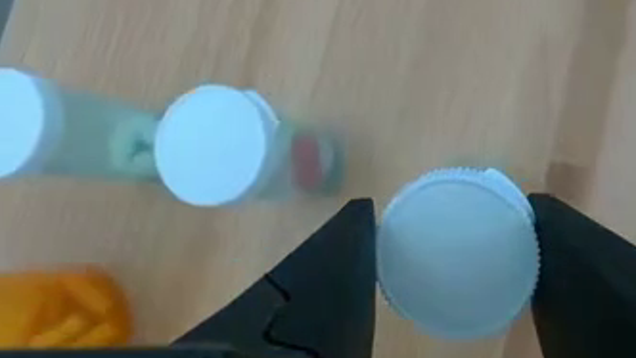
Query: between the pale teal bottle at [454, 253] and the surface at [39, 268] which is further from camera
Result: The surface at [39, 268].
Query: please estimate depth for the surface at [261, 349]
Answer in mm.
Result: ~61 mm.
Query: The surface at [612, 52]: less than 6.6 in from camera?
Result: Nope.
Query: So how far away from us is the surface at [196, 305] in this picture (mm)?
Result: ~199 mm.
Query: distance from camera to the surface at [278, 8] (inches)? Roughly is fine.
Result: ~8 in.
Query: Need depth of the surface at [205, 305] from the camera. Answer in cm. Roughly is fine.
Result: ~20 cm.
